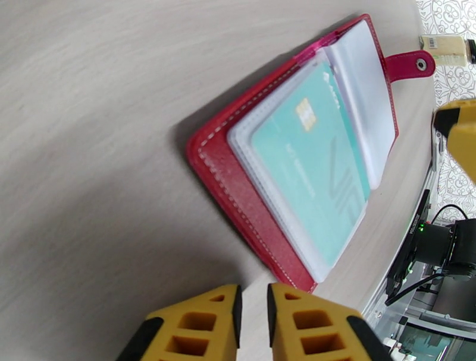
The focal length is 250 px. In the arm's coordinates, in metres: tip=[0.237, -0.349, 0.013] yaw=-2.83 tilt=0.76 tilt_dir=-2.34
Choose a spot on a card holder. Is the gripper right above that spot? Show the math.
Card holder: pixel (238, 196)
Spot straight below the gripper: (242, 294)
Error right in the image ≈ -0.008 m
Error up in the image ≈ 0.045 m
Image right, in the arm's axes = (cos(yaw), sin(yaw)) = (cos(-2.83), sin(-2.83)) = (-0.952, -0.307)
Image up, in the arm's axes = (-sin(yaw), cos(yaw)) = (0.307, -0.952)
Move = error right × image right + error up × image up = -0.008 × (-0.952, -0.307) + 0.045 × (0.307, -0.952) = (0.021, -0.040) m
New position = tip + move = (0.237, -0.349) + (0.021, -0.040) = (0.258, -0.389) m
Distance to move = √(0.021² + (-0.040)²) = 0.045 m
Lined up (within 0.02 m)? 0.045 ≥ 0.02, so no
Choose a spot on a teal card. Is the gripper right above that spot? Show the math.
Teal card: pixel (309, 172)
Spot straight below the gripper: (242, 294)
Error right in the image ≈ 0.023 m
Error up in the image ≈ 0.049 m
Image right, in the arm's axes = (cos(yaw), sin(yaw)) = (cos(-2.83), sin(-2.83)) = (-0.952, -0.307)
Image up, in the arm's axes = (-sin(yaw), cos(yaw)) = (0.307, -0.952)
Move = error right × image right + error up × image up = 0.023 × (-0.952, -0.307) + 0.049 × (0.307, -0.952) = (-0.007, -0.054) m
New position = tip + move = (0.237, -0.349) + (-0.007, -0.054) = (0.230, -0.403) m
Distance to move = √((-0.007)² + (-0.054)²) = 0.054 m
Lined up (within 0.02 m)? 0.054 ≥ 0.02, so no
